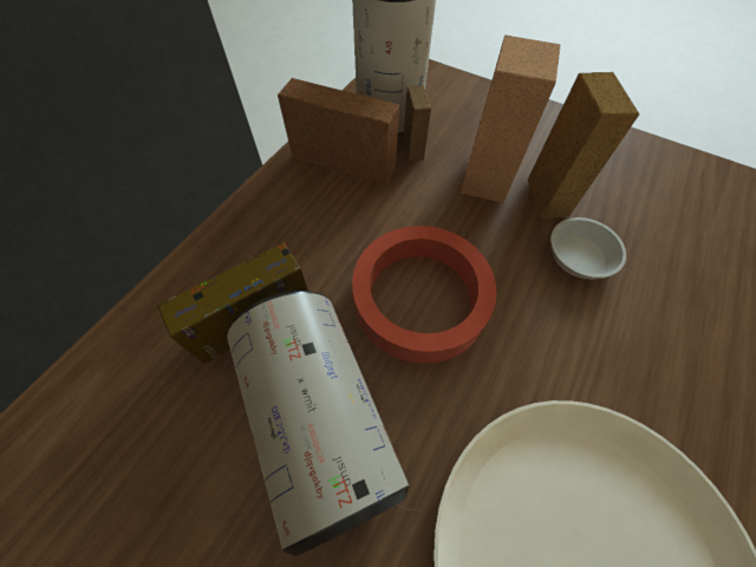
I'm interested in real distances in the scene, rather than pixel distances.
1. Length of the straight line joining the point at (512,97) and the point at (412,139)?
102 millimetres
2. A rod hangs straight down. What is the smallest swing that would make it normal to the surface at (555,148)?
90°
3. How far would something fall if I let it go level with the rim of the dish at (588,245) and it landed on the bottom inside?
13 millimetres
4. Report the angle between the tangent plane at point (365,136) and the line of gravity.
0°
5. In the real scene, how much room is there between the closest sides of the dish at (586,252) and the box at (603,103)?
12 millimetres
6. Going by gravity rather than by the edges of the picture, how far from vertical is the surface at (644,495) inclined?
90°
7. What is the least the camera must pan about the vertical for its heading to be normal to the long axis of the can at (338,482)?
66°
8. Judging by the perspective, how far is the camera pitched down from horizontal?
60°
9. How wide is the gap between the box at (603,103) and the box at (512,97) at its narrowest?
17 millimetres
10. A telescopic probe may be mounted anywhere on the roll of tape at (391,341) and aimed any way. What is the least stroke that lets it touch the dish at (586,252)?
58 millimetres
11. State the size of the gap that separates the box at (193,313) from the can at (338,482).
9 millimetres
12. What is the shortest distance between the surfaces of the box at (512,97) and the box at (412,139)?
41 millimetres
